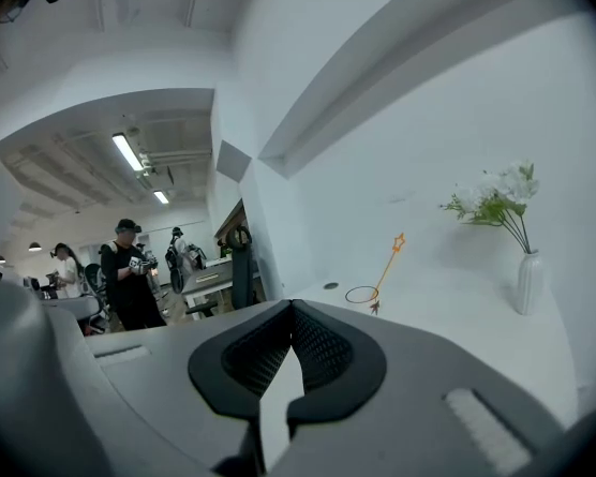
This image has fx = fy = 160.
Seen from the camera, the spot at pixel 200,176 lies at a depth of 3.77 meters.
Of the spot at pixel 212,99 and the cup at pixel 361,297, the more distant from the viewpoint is the spot at pixel 212,99.
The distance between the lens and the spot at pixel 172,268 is 2.71 meters.
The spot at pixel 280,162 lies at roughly 0.90 meters from the camera.
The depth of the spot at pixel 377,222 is 0.53 meters.
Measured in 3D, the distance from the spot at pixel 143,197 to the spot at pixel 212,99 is 5.42 meters.
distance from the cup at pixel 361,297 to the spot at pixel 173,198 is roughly 6.05 meters
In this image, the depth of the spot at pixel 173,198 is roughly 4.40 meters.
